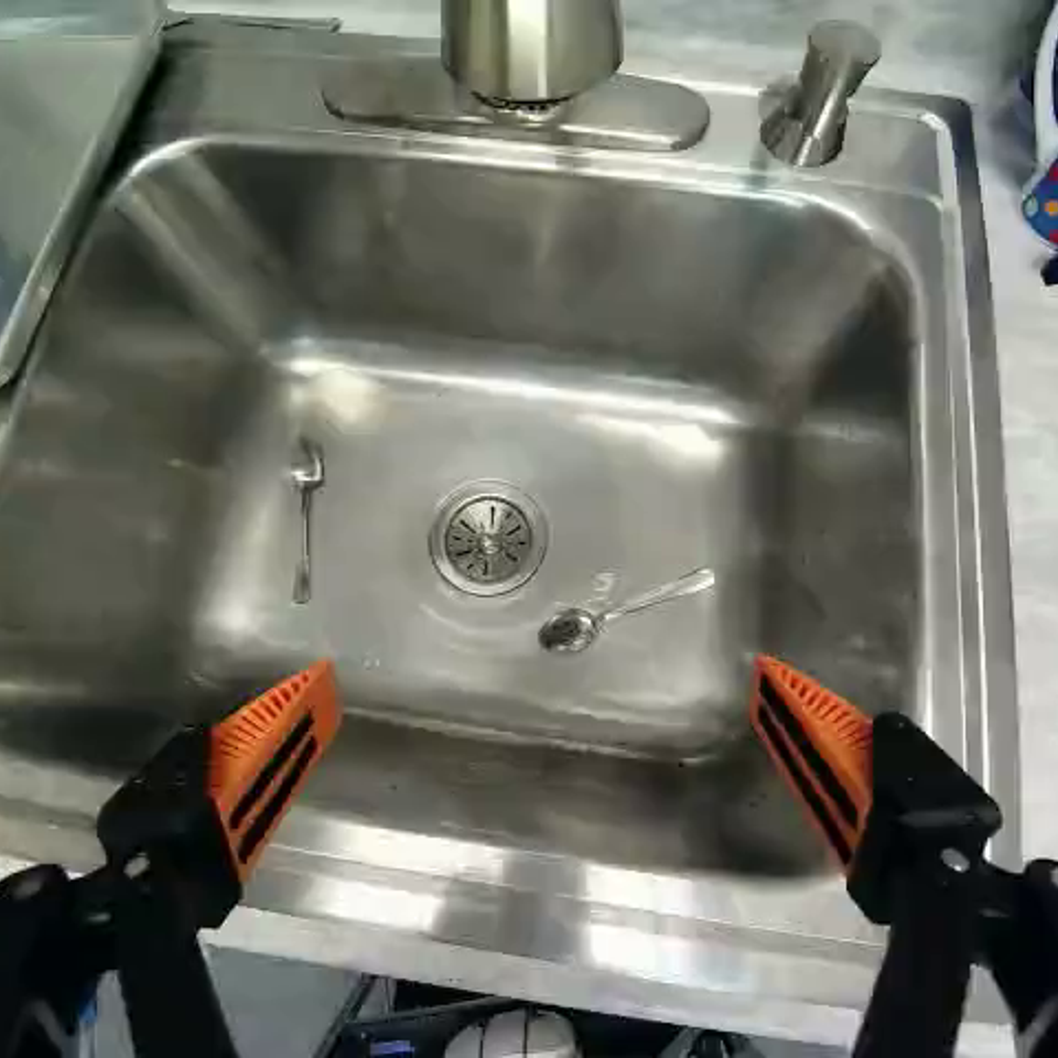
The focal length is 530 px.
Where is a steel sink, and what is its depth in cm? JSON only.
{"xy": [455, 422], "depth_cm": 52.7}
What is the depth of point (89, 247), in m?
0.34
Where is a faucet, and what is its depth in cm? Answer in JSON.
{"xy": [532, 47], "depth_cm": 13.8}
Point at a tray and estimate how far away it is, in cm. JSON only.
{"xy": [54, 131], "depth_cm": 35.7}
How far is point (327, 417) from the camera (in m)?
0.53
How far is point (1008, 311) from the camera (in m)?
0.32
